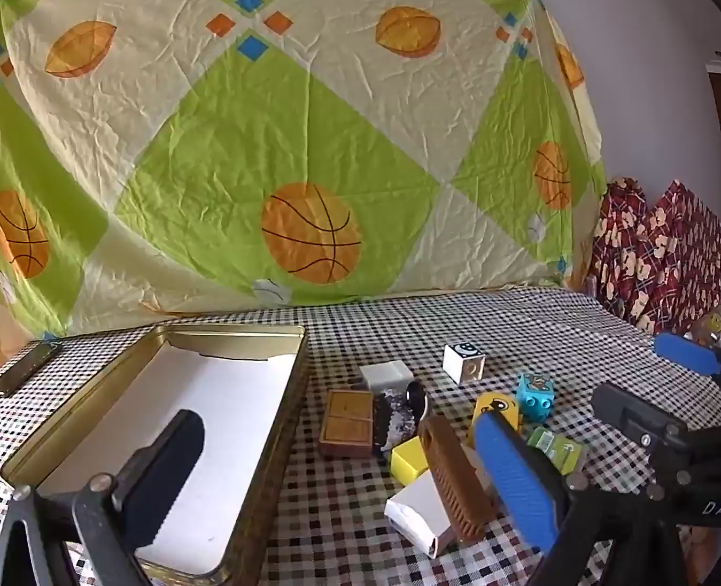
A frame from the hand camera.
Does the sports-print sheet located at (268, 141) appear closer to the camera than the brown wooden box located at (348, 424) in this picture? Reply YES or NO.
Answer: NO.
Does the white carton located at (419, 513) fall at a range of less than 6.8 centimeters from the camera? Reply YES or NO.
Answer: NO.
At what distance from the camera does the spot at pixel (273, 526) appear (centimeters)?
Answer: About 16.3 centimeters.
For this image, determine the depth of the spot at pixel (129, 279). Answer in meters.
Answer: Its depth is about 0.424 meters.
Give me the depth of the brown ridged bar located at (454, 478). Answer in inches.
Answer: Maybe 6.0 inches.
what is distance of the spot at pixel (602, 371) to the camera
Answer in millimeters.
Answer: Close to 339 millimeters.
